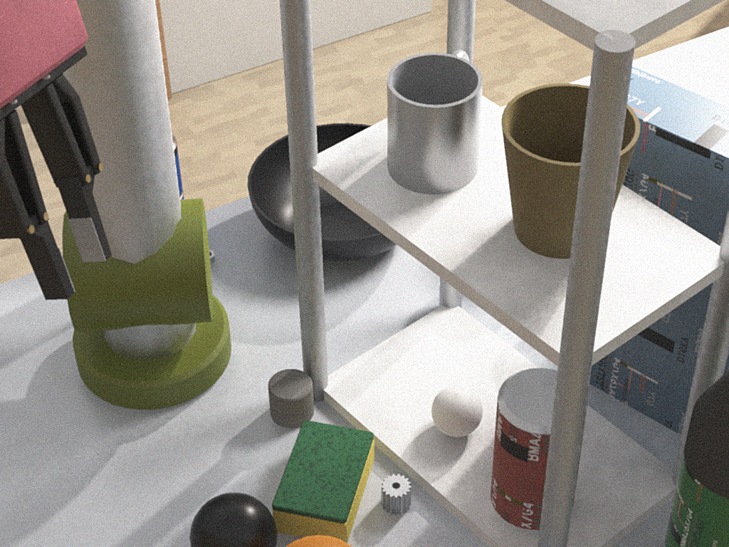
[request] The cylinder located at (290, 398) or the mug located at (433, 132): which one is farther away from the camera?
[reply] The cylinder.
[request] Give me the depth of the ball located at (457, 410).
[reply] 1143 mm.
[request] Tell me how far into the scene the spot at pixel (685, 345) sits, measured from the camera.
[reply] 1123 mm.
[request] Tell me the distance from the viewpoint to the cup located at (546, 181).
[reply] 915 mm.
